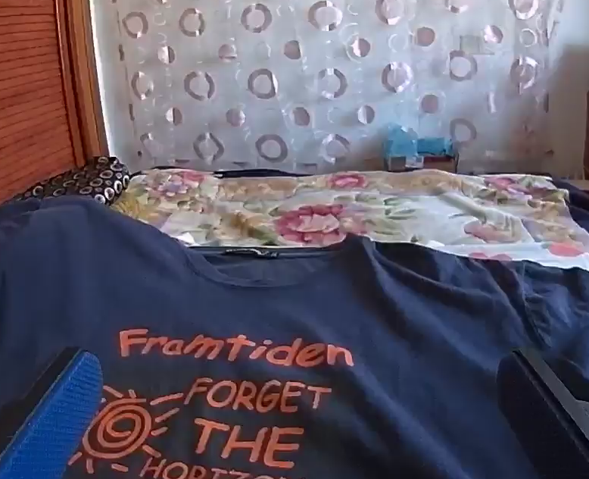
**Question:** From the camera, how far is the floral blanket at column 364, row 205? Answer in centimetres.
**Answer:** 129.3 centimetres.

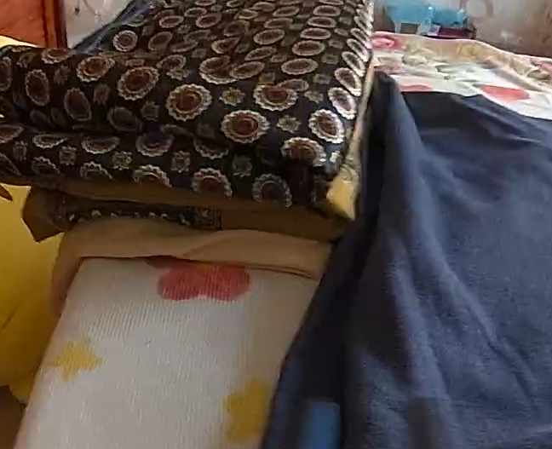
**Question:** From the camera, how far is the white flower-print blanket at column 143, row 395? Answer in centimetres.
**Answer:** 16.7 centimetres.

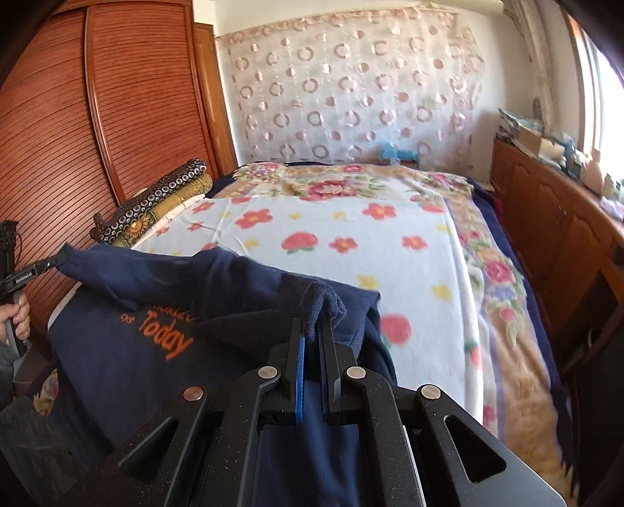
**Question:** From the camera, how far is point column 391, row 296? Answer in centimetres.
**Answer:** 21.8 centimetres.

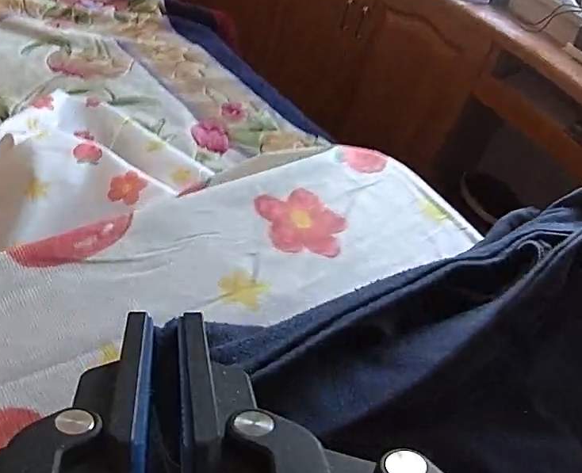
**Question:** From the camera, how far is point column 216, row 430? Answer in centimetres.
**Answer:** 7.8 centimetres.

